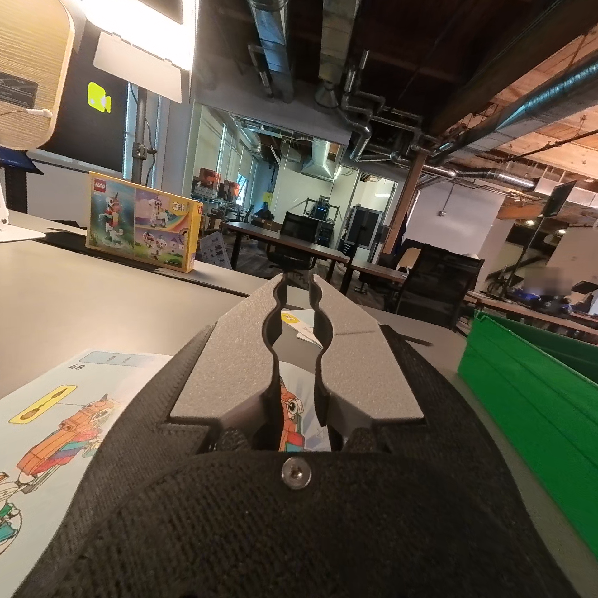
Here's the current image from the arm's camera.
Figure out whether the point at x=434, y=395 or the point at x=348, y=60 is nearer the camera. Answer: The point at x=434, y=395 is in front.
Compute the norm of the vector from the point at x=332, y=93 to the point at x=198, y=58. Report lengths in metres. No need to be exact. Answer: It comes to 2.2 m.
Find which of the point at x=198, y=58 and the point at x=80, y=59 lies farther from the camera. Answer: That would be the point at x=198, y=58.
Of the point at x=174, y=209 and the point at x=271, y=94, which is a longer way from the camera? Answer: The point at x=271, y=94 is farther.
Estimate the camera's range to the point at x=332, y=93. Report lengths in metres. No need to be exact. Answer: The point at x=332, y=93 sits about 3.8 m away.
